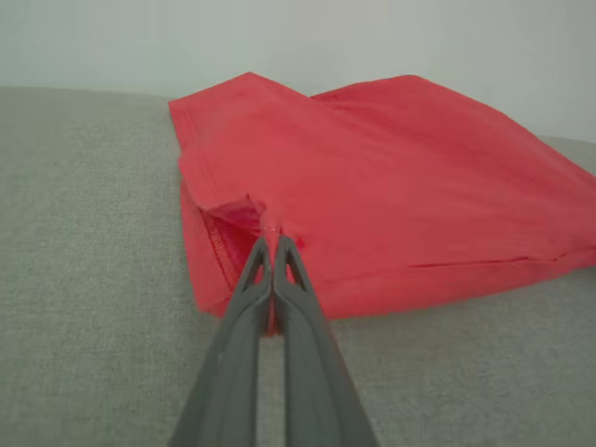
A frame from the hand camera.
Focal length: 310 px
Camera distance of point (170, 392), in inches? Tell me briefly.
Point (170, 392) appears at a camera distance of 5.1 in.
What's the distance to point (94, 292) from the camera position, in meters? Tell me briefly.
The camera is separated from point (94, 292) by 0.146 m.
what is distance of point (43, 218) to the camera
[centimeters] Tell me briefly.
The camera sees point (43, 218) at a depth of 16.6 cm.
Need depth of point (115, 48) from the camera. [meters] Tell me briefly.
The z-distance from the camera to point (115, 48) is 0.379 m.
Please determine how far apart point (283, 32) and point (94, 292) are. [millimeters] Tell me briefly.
Straight-line distance, point (283, 32) to point (94, 292): 410 mm.
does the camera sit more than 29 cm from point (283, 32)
yes
